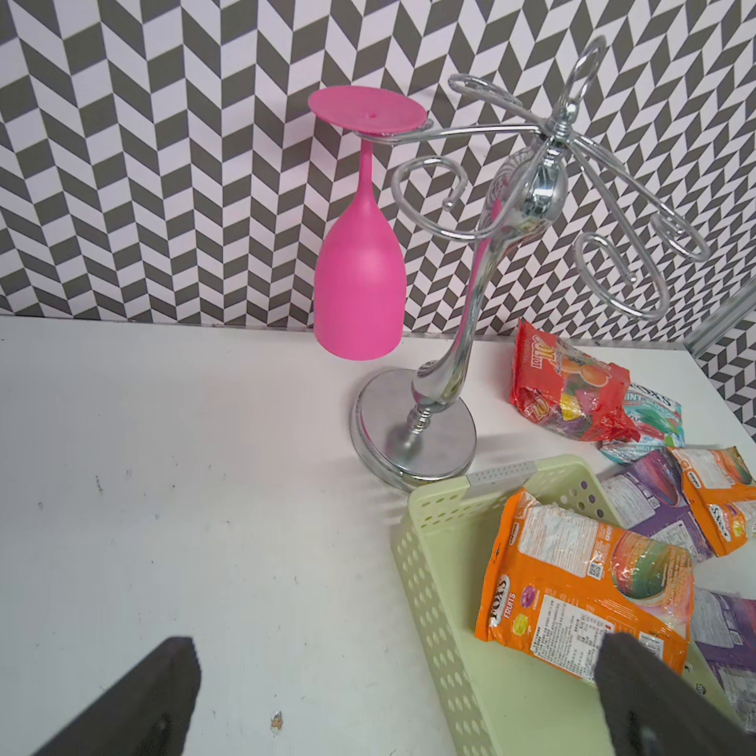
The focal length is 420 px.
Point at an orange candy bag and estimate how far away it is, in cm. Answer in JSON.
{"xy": [583, 581], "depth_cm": 38.2}
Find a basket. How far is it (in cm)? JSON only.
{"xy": [515, 707], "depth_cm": 36.7}
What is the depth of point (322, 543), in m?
0.396
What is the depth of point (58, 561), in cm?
32.9
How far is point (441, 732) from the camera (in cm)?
33.7
